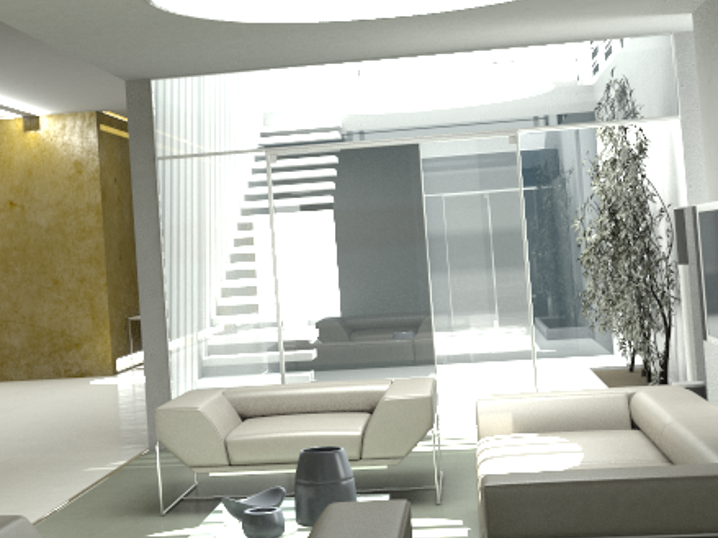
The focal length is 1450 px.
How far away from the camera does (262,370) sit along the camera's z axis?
34.3ft

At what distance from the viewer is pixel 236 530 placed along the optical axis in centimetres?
615

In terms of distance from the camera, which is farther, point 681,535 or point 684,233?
point 684,233

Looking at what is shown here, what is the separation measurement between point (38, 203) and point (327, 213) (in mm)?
8381

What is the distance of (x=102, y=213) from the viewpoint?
58.3 feet

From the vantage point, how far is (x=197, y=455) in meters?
7.71

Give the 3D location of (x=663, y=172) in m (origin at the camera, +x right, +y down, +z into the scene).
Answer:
(2.31, -0.74, 11.30)

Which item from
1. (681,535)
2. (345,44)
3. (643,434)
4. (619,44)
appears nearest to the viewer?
(681,535)

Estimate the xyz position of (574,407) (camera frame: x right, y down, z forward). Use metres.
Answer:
(1.03, 0.66, 7.15)

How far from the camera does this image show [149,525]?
7484 mm

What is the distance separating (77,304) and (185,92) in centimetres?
787

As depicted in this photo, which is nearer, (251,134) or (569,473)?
(569,473)

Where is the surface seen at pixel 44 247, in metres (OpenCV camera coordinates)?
(-3.91, -0.26, 17.84)

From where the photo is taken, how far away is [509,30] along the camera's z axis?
9481 millimetres

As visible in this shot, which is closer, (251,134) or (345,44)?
(345,44)

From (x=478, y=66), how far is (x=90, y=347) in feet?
29.2

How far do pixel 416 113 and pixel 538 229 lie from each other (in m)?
6.28

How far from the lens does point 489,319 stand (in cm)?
1030

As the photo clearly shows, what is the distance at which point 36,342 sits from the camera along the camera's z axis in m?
17.9

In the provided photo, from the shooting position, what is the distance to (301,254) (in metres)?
10.4

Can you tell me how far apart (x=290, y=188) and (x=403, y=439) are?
3187 mm

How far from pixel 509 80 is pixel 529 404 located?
3701 millimetres

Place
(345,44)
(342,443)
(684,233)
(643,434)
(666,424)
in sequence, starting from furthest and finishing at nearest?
(345,44) > (684,233) > (342,443) > (643,434) > (666,424)
